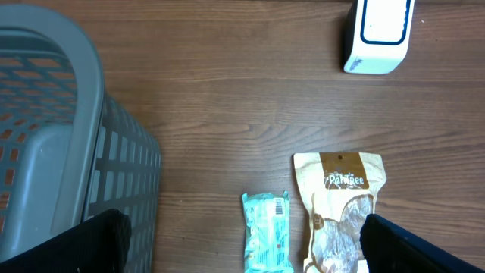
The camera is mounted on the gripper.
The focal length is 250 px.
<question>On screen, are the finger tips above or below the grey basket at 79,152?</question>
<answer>Below.</answer>
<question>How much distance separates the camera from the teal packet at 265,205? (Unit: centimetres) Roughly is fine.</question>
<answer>About 39 cm.</answer>
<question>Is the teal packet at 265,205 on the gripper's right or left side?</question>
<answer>Right.</answer>
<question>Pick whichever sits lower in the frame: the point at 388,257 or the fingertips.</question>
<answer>The point at 388,257.</answer>
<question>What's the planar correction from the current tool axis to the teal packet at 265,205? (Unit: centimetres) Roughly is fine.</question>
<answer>4 cm to the right, 20 cm down.</answer>
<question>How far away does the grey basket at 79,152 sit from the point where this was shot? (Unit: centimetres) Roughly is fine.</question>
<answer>About 15 cm.</answer>
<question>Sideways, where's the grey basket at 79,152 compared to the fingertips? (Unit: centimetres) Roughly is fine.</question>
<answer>10 cm to the left.</answer>
